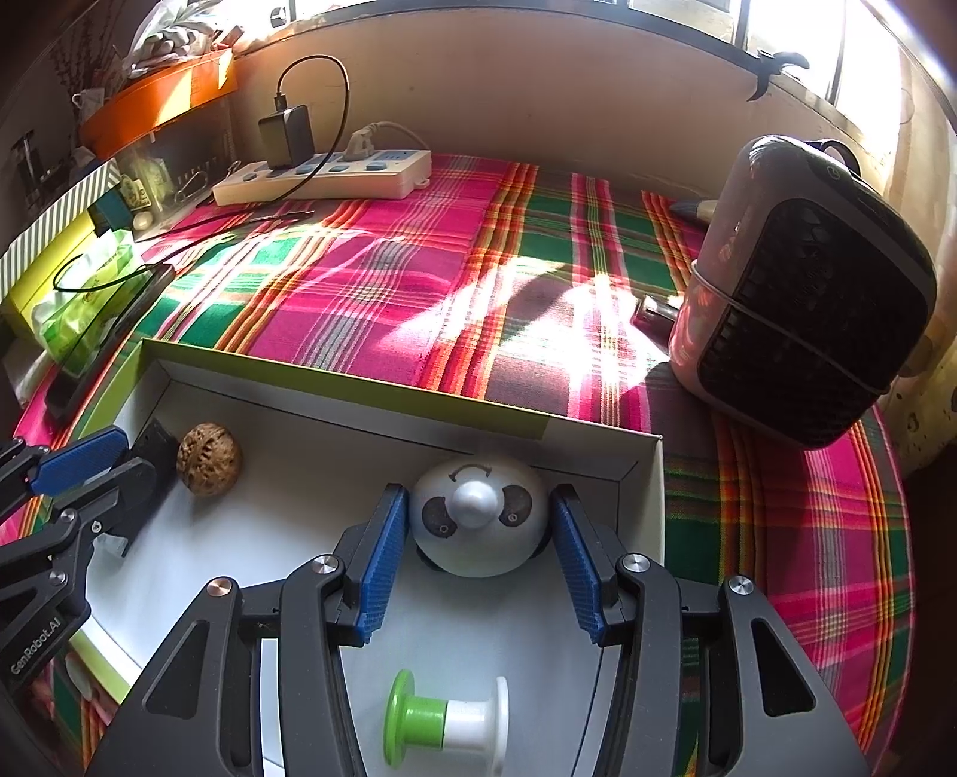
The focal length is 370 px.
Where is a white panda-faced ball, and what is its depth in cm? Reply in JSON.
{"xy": [479, 538], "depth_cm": 10.4}
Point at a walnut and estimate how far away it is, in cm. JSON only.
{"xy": [210, 459], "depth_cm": 11.2}
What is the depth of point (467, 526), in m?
0.10
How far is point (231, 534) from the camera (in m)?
0.12
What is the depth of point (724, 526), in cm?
12.3
